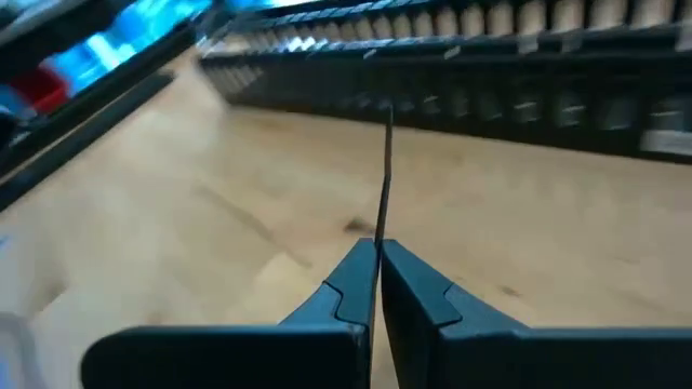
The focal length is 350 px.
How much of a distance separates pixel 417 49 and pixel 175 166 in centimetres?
20.0

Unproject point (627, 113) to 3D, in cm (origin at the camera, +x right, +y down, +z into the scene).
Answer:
(9.3, -2.7, 11.5)

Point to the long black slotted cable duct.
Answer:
(508, 76)

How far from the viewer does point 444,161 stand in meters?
0.160

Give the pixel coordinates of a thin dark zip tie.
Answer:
(386, 174)

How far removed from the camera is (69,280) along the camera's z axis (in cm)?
21.1

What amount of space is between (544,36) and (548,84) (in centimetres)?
1.7

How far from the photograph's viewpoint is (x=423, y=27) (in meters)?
0.195

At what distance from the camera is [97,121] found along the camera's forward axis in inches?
15.74

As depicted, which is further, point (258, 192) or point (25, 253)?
point (25, 253)

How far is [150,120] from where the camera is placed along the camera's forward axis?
356 mm

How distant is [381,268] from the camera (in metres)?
0.091

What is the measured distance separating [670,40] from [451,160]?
8.1 cm

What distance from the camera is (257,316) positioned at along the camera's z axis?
5.55 inches

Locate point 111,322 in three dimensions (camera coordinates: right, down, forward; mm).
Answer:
(-115, 63, 170)

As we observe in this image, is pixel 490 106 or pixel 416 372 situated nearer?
pixel 416 372

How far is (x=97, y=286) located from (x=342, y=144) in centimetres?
15.9

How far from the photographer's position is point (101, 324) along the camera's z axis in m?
0.172

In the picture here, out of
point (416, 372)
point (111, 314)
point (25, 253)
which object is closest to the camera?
point (416, 372)
